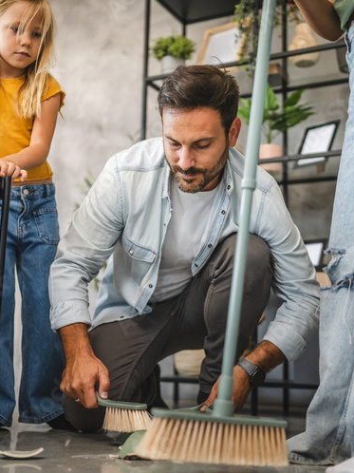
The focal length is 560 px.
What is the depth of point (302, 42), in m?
2.084
